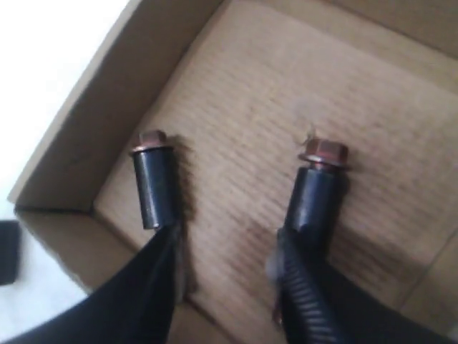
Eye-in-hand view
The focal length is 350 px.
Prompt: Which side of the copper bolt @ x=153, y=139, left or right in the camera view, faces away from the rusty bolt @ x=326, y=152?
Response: left

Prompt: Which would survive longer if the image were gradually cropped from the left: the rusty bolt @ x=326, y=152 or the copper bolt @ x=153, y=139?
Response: the rusty bolt

